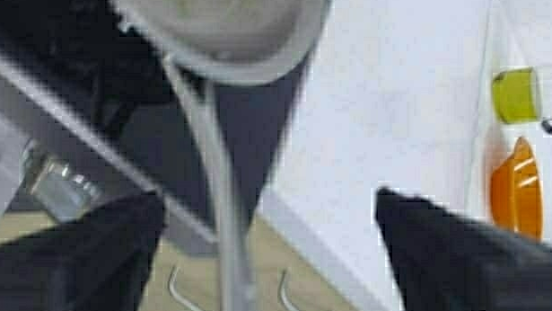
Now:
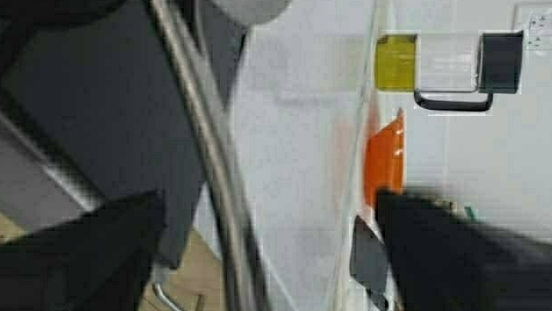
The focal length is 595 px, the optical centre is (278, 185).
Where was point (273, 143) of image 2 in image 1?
[344, 169]
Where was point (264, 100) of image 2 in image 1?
[329, 135]
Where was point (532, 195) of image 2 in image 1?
out of view
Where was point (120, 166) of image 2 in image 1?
[186, 179]
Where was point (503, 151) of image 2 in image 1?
out of view
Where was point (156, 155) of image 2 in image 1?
hidden
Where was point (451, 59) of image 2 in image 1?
out of view
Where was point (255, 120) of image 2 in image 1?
[320, 151]
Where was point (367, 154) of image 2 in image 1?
[490, 183]
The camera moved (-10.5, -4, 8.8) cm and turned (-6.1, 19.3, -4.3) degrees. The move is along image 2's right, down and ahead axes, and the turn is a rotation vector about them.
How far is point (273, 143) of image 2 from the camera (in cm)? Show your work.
Same point in image 1: (344, 169)
Lens distortion: small
Corrected for the turn = (344, 169) rotated by (6.1, -19.3, 4.3) degrees = (144, 101)
Parallax in x = 144 − 273 = -129 px
Pixels from centre = 144 − 278 = -134 px
Depth = (focal length × move right − pixels from centre × move ahead) / parallax = (595 × (-10.5) − (-134) × 8.8) / (-129) = (-6247.5 − (-1179.2)) / (-129) = -5068.3 / (-129) = 39.3 cm
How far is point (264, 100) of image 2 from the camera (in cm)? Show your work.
Same point in image 1: (329, 135)
Lens distortion: small
Corrected for the turn = (329, 135) rotated by (6.1, -19.3, 4.3) degrees = (131, 64)
Parallax in x = 131 − 264 = -133 px
Pixels from centre = 131 − 278 = -147 px
Depth = (focal length × move right − pixels from centre × move ahead) / parallax = (595 × (-10.5) − (-147) × 8.8) / (-133) = (-6247.5 − (-1293.6)) / (-133) = -4953.9 / (-133) = 37.2 cm
